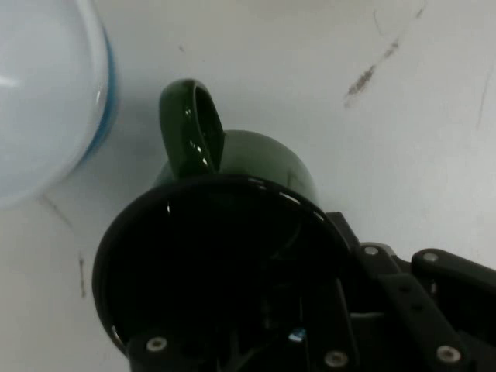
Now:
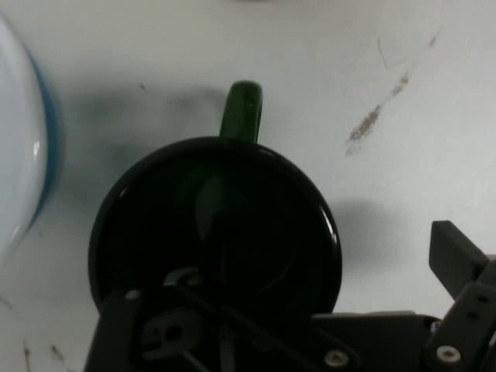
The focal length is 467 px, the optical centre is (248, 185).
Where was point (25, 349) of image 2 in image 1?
[81, 259]
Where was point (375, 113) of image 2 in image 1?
[370, 72]
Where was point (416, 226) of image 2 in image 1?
[402, 168]
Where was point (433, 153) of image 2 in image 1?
[418, 106]
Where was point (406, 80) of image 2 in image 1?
[396, 45]
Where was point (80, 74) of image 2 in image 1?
[132, 38]
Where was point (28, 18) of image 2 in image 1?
out of view
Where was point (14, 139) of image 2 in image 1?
[80, 88]
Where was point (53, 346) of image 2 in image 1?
hidden
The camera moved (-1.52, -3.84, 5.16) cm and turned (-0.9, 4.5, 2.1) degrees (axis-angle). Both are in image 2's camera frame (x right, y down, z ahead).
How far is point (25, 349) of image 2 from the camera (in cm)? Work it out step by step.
Same point in image 1: (81, 259)
Lens distortion: small
Corrected for the turn = (81, 259) rotated by (0.9, -4.5, -2.1) degrees = (42, 261)
Parallax in y = 261 − 349 = -88 px
Pixels from centre = 261 − 185 = 76 px
Depth = (focal length × move down − pixels from centre × move ahead) ÷ parallax = (467 × (-3.84) − 76 × 5.16) ÷ (-88) = (-1793.28 − 392.16) ÷ (-88) = -2185.44 ÷ (-88) = 24.8 cm
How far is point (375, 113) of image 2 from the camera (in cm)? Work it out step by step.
Same point in image 1: (370, 72)
Lens distortion: small
Corrected for the turn = (370, 72) rotated by (0.9, -4.5, -2.1) degrees = (328, 62)
Parallax in y = 62 − 113 = -51 px
Pixels from centre = 62 − 185 = -123 px
Depth = (focal length × move down − pixels from centre × move ahead) ÷ parallax = (467 × (-3.84) − (-123) × 5.16) ÷ (-51) = (-1793.28 − (-634.68)) ÷ (-51) = -1158.6 ÷ (-51) = 22.7 cm
